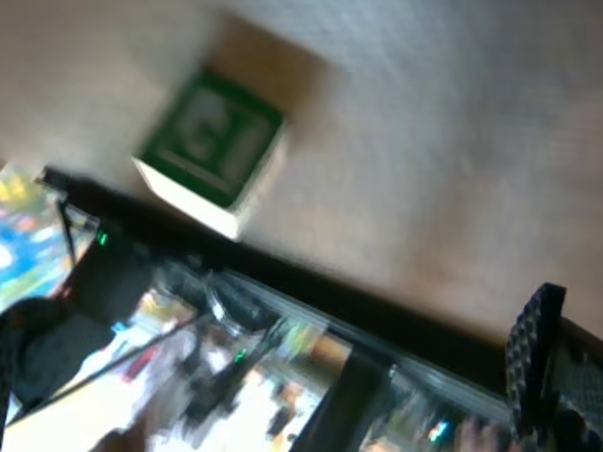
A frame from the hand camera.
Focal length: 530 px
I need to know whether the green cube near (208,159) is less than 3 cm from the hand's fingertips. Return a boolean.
False
